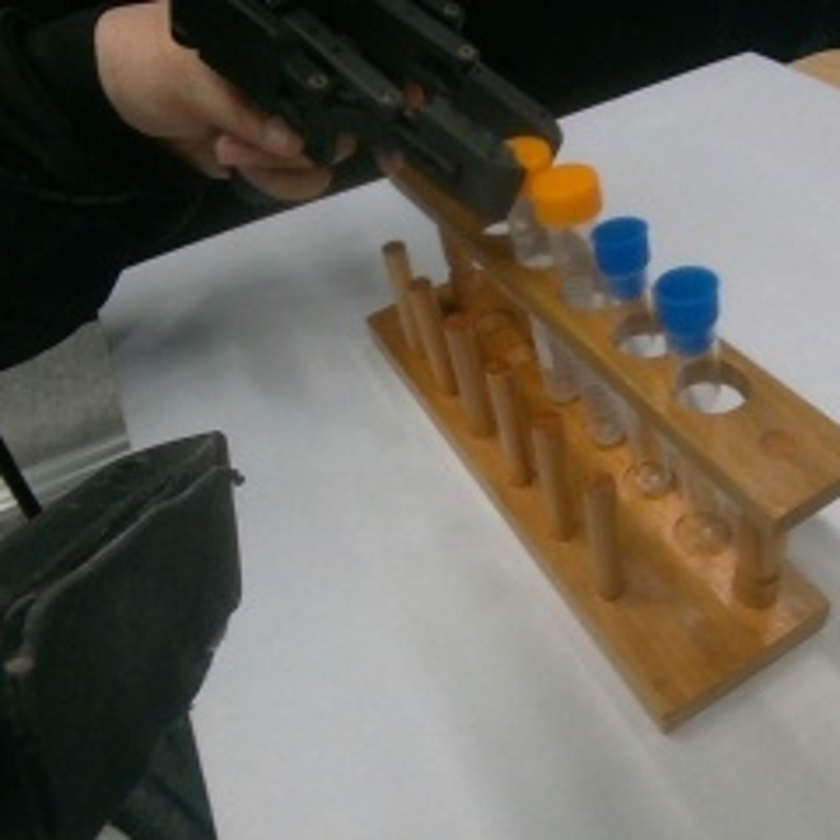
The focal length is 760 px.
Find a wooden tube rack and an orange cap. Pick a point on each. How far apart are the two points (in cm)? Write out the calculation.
Wooden tube rack: at (694, 614), depth ≈ 24.5 cm
Orange cap: at (568, 183), depth ≈ 22.7 cm
Gap across the image ≈ 13.9 cm
Depth gap = 24.5 - 22.7 = 1.8 cm
Distance = √(gap across the image² + depth gap²) = √(13.9² + 1.8²) = 14.0 cm
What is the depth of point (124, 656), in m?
0.067
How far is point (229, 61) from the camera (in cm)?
24.0
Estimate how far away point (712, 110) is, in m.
0.530
